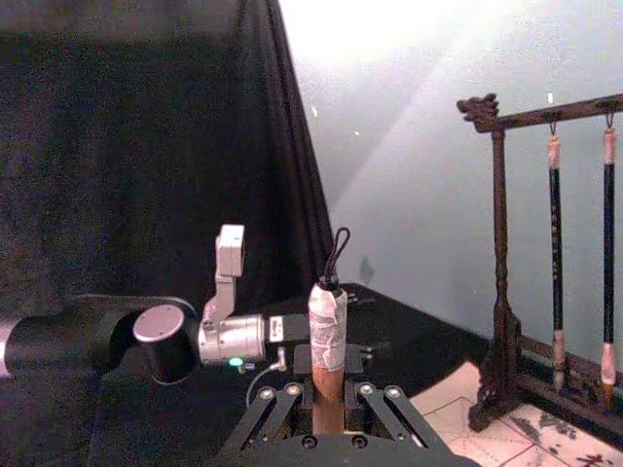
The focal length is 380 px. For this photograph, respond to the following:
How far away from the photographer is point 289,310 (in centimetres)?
90.6

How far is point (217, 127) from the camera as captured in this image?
0.975 metres

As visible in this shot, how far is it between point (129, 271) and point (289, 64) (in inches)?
26.45

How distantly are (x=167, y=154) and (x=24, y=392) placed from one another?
606 millimetres

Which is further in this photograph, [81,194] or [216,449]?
[81,194]

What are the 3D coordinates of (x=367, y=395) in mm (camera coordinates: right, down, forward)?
(20, 55, 131)

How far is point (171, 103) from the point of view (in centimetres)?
92.7

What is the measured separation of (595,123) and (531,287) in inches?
9.13

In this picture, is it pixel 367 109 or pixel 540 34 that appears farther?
pixel 367 109

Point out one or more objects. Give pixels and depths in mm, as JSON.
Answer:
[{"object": "brush", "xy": [329, 326], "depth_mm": 128}]

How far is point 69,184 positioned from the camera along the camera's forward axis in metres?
0.844

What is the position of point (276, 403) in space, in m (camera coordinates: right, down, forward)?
(-0.011, 0.056, 0.126)

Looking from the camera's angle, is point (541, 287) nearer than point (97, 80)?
Yes

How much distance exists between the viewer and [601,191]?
0.429 metres

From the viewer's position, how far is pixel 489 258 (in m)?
0.595

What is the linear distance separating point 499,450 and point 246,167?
2.683 ft

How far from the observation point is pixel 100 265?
34.49 inches

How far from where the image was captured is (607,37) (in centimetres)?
39.1
